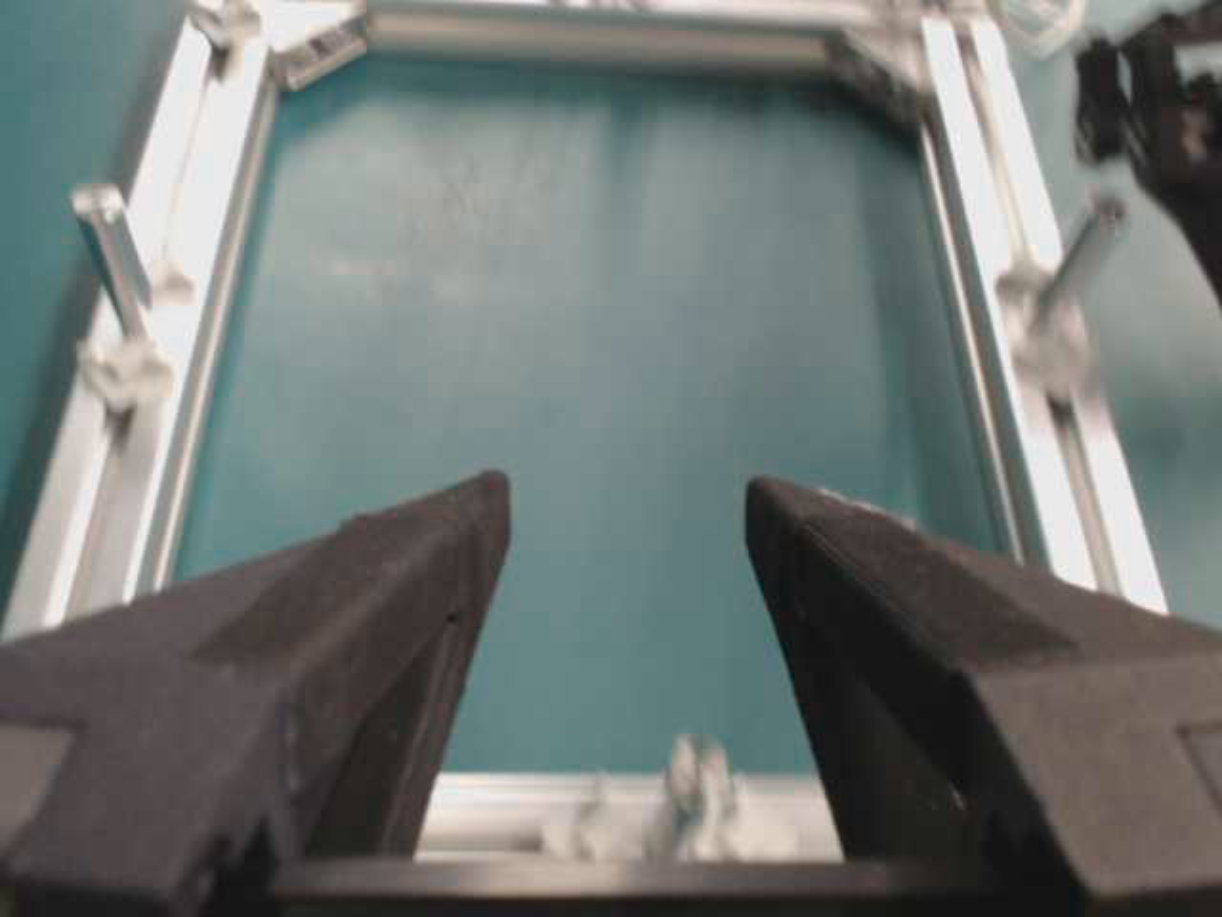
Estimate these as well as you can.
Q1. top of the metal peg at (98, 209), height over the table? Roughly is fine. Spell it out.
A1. Three inches.

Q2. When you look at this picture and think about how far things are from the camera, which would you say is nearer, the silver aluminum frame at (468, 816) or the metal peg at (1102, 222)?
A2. The silver aluminum frame.

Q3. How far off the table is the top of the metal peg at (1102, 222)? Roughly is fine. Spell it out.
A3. Three inches.

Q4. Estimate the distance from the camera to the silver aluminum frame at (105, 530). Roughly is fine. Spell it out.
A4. Thirteen inches.

